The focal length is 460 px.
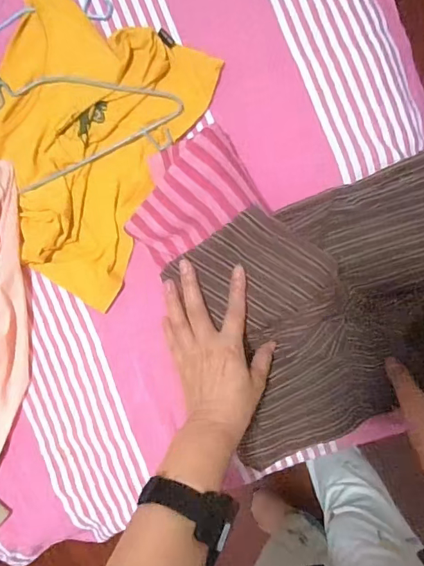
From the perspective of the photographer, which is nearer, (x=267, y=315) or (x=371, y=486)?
(x=267, y=315)

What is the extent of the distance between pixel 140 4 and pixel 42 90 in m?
0.147

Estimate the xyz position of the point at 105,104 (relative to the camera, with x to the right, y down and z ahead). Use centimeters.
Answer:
(-12.2, -20.1, 54.1)

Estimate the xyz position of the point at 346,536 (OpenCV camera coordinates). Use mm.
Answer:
(175, 332, 578)

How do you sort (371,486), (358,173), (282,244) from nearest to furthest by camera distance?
(282,244), (358,173), (371,486)

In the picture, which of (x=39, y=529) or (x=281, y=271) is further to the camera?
(x=39, y=529)

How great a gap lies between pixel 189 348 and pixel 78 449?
22.0 centimetres

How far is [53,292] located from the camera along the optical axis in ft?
1.786

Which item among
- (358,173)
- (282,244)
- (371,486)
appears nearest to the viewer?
(282,244)

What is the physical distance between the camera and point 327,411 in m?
0.488

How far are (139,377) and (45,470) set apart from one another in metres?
0.170

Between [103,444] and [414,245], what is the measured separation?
0.415 m

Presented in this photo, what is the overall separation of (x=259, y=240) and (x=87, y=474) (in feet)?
1.139

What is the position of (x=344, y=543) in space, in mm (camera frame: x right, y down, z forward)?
(172, 338, 573)

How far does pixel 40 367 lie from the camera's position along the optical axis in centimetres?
53.7

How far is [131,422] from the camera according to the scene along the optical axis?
0.526 metres

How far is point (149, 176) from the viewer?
1.762 feet

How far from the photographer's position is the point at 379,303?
494 mm

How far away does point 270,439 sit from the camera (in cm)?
48.1

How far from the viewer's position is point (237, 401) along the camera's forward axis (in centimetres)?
40.4

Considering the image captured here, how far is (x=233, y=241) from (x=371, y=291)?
0.544ft

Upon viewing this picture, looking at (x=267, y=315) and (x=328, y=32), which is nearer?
(x=267, y=315)

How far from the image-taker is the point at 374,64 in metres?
0.531
